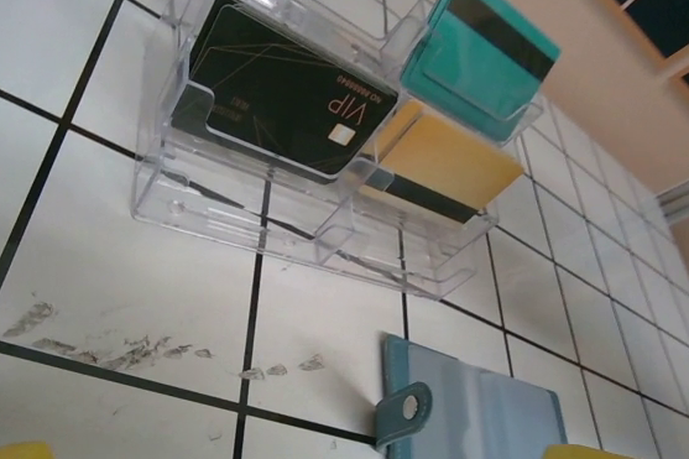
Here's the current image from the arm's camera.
To grasp the black card, the gripper must open about 2.0 inches.
Measured along its longest side, the black card is about 3.3 inches.
